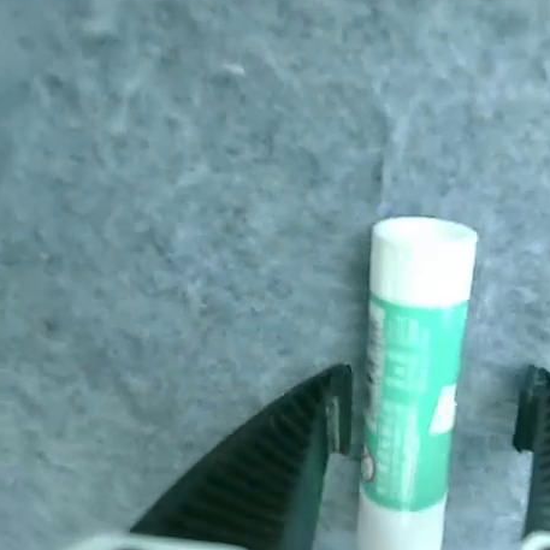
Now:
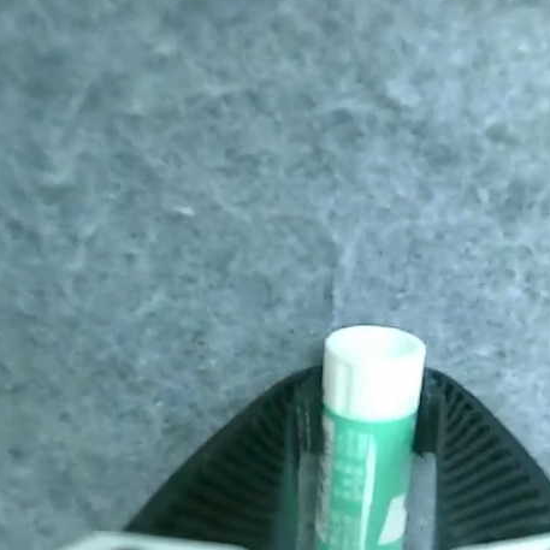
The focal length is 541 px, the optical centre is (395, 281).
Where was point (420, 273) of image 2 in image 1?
[474, 157]
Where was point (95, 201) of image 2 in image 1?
[137, 56]
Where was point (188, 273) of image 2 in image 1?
[232, 144]
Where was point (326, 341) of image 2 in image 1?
[374, 228]
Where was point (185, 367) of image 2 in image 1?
[225, 245]
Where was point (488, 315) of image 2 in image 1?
[543, 207]
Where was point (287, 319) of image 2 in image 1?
[332, 199]
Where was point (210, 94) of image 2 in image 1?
out of view
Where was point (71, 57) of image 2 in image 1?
out of view
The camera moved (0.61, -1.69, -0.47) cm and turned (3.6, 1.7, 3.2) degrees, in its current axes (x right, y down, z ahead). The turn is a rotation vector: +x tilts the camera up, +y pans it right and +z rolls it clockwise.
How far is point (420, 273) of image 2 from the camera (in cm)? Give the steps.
Match in image 1: (474, 157)
Lens distortion: small
Corrected for the turn = (474, 157) rotated by (-3.6, -1.7, -3.2) degrees = (451, 189)
Disparity in y = 189 − 273 = -84 px
Pixels from centre = 189 − 281 = -92 px
Depth = (focal length × move down − pixels from centre × move ahead) ÷ disparity = (541 × (-1.69) − (-92) × (-0.47)) ÷ (-84) = (-914.29 − 43.24) ÷ (-84) = -957.53 ÷ (-84) = 11.4 cm
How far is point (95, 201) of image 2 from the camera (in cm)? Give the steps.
Match in image 1: (137, 56)
Lens distortion: small
Corrected for the turn = (137, 56) rotated by (-3.6, -1.7, -3.2) degrees = (112, 107)
Disparity in y = 107 − 201 = -94 px
Pixels from centre = 107 − 281 = -174 px
Depth = (focal length × move down − pixels from centre × move ahead) ÷ disparity = (541 × (-1.69) − (-174) × (-0.47)) ÷ (-94) = (-914.29 − 81.78) ÷ (-94) = -996.07 ÷ (-94) = 10.6 cm
